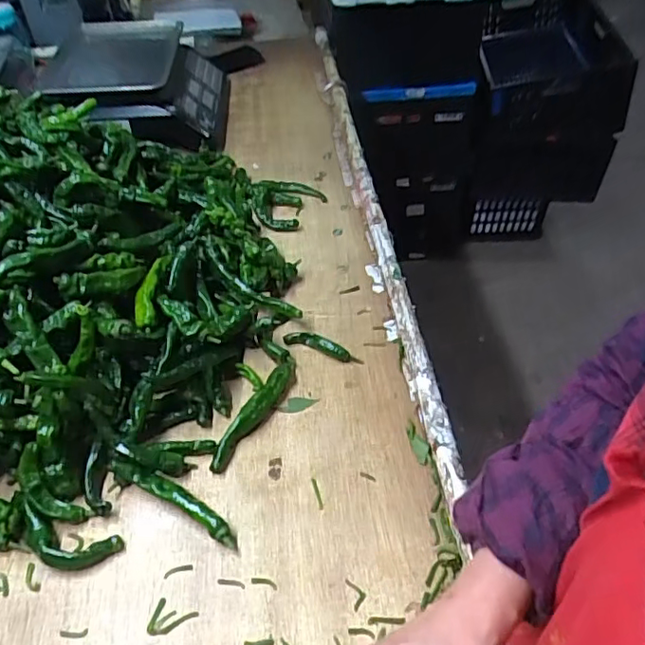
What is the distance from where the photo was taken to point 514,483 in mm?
370

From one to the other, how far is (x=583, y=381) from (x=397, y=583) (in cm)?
26.5

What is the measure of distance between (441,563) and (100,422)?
1.217 feet

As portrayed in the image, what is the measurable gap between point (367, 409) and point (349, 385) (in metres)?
0.044

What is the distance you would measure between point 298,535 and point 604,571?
35.6 cm

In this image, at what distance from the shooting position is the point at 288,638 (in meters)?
0.505

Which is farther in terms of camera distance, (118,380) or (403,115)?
(403,115)

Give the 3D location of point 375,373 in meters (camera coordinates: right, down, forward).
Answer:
(0.066, 0.063, 0.720)

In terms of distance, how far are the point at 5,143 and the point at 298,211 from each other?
17.42 inches

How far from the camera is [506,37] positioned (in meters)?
2.246

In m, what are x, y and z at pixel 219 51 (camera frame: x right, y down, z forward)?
(-0.304, -0.799, 1.698)

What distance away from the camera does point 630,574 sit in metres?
0.241

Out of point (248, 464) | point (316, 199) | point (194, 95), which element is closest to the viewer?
point (248, 464)

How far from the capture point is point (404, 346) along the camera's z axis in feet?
2.401

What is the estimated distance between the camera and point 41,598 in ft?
1.764

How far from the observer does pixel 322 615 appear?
0.517m

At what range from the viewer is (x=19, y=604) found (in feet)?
1.751

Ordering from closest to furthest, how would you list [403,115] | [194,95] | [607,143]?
1. [194,95]
2. [403,115]
3. [607,143]

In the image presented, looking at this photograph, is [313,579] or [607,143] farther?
[607,143]

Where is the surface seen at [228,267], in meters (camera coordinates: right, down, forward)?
(-0.132, -0.078, 0.807)

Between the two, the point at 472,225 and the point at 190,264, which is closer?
the point at 190,264

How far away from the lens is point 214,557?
0.560 metres

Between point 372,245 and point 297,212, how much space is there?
15.7 centimetres
